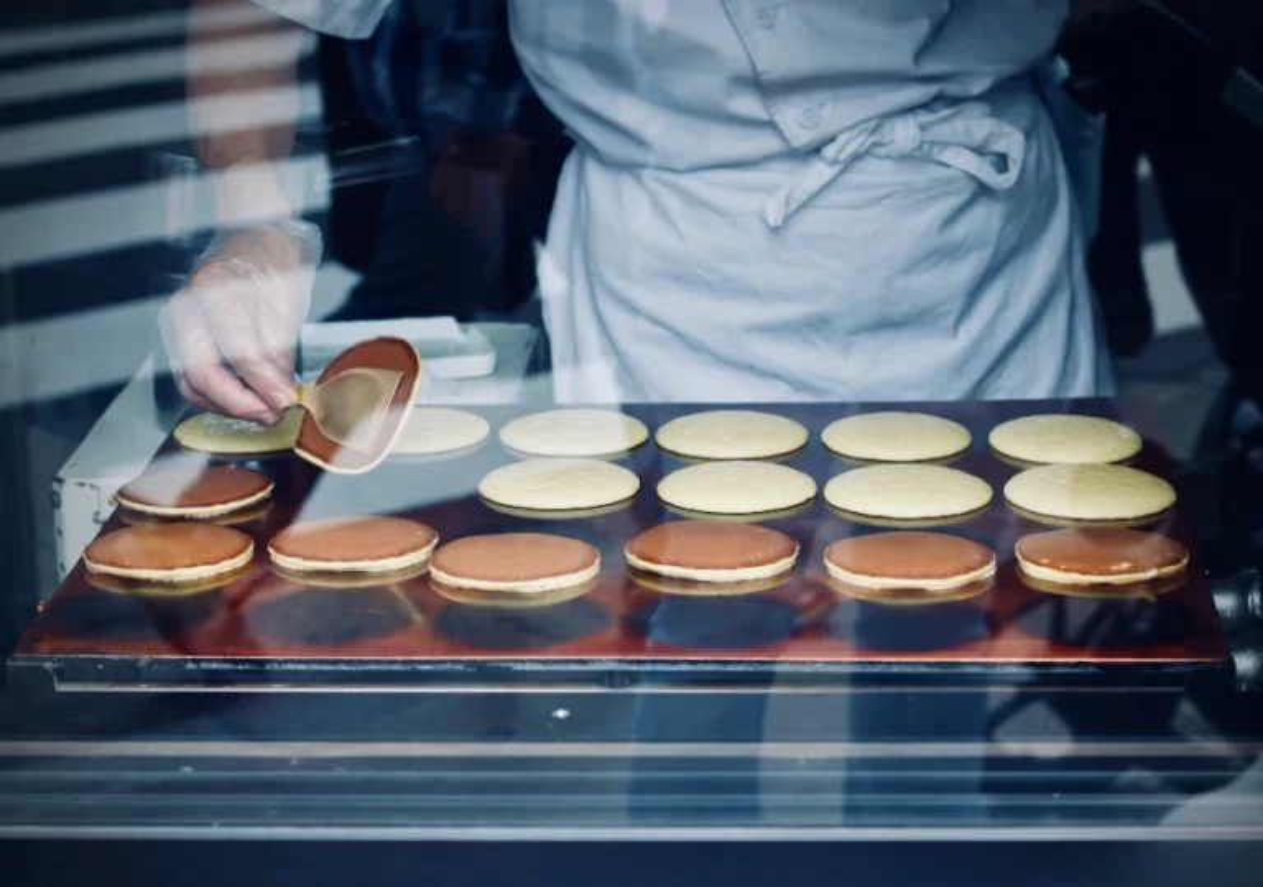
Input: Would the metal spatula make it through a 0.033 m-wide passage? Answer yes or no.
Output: No.
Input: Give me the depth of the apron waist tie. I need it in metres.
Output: Roughly 1.68 m.
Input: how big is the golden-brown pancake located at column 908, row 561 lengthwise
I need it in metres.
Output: Roughly 0.10 m.
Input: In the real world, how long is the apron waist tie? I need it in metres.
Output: Roughly 0.18 m.
